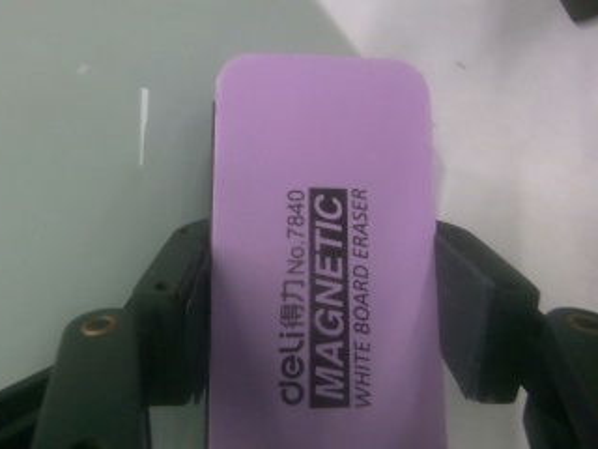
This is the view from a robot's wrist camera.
Where in the image do you see an eraser, and how far from the camera (in inches)?
Answer: column 322, row 253, 3.0 in
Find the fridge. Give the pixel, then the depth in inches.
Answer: The camera can't see the fridge from here.
